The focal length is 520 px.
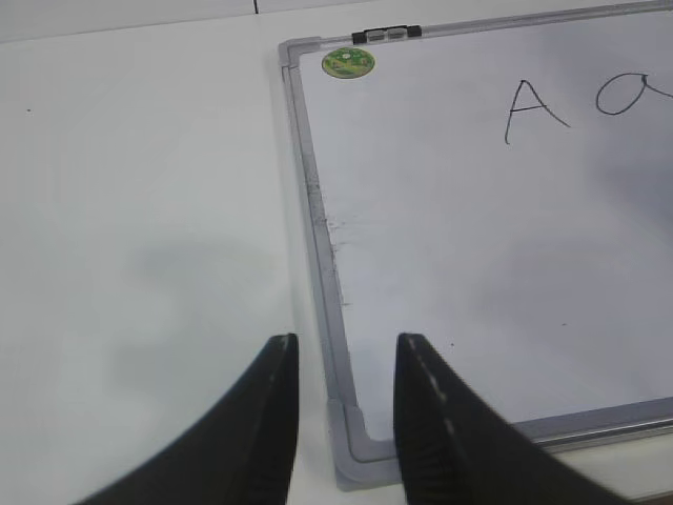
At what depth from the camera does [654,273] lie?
1.184 feet

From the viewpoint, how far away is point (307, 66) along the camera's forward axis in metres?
0.535

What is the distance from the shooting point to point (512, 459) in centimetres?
7.1

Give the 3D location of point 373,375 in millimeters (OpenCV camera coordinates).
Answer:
(23, 87, 322)

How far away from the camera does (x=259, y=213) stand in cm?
41.3

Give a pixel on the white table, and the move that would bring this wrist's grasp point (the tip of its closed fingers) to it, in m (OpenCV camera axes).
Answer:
[138,233], offset (-0.157, -0.034, 0.285)

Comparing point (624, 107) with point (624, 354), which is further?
point (624, 107)

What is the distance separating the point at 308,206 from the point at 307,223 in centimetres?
1.8

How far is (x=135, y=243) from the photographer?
0.399m

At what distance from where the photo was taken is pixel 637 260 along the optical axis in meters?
0.368

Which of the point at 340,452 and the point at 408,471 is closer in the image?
the point at 408,471

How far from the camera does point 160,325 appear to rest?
0.353 meters

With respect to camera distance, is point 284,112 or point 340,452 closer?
point 340,452

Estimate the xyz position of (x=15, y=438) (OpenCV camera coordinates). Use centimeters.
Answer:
(-19.0, 12.0, 30.9)

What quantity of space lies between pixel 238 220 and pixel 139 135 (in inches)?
5.86

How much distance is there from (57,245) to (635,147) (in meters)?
0.475

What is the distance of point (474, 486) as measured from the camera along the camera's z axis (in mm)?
64

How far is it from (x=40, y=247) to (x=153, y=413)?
0.174 metres
